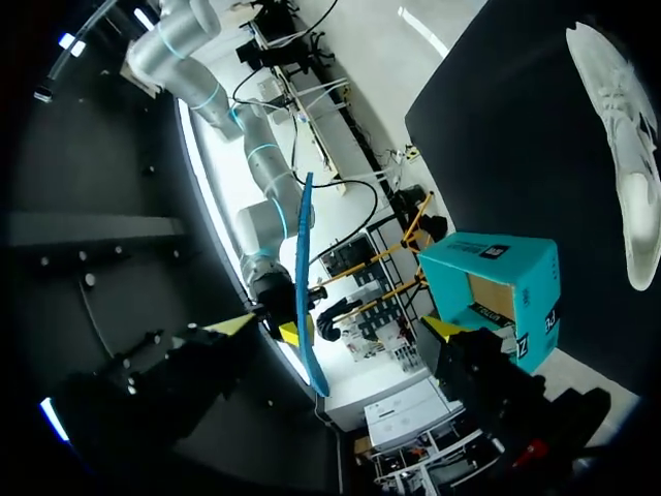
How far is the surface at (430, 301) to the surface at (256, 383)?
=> The 3D distance between the surface at (430, 301) and the surface at (256, 383) comes to 3.23 meters.
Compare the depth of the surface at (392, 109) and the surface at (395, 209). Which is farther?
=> Of the surface at (392, 109) and the surface at (395, 209), the one farther from the camera is the surface at (395, 209).
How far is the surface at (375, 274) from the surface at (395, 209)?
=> As the crow flies, the surface at (375, 274) to the surface at (395, 209) is 0.96 meters.
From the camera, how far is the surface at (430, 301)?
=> Measured from the camera, the surface at (430, 301) is 3.25 meters away.
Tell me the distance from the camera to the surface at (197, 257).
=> In this image, the depth of the surface at (197, 257) is roughly 2.83 meters.
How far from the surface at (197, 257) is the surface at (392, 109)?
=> The distance separating the surface at (392, 109) and the surface at (197, 257) is roughly 3.25 meters.
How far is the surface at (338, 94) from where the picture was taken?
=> The estimated depth of the surface at (338, 94) from the camera is 2.86 meters.
